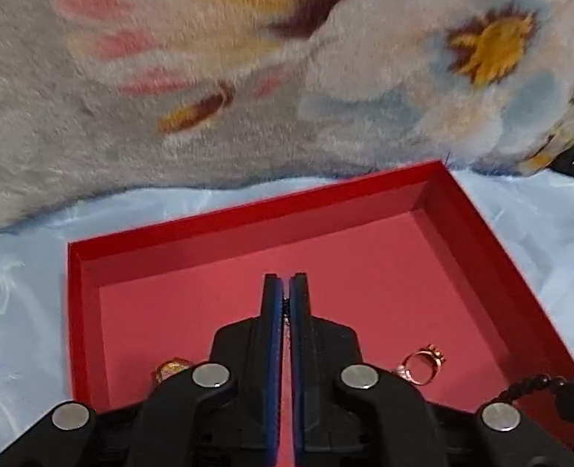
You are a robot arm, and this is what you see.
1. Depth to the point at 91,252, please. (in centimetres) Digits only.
25.4
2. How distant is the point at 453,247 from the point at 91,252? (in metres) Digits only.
0.231
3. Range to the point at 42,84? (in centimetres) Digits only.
23.7
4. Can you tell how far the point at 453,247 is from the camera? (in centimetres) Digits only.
29.2
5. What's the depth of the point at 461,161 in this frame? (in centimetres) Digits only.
35.1
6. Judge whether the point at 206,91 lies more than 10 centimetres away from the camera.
yep
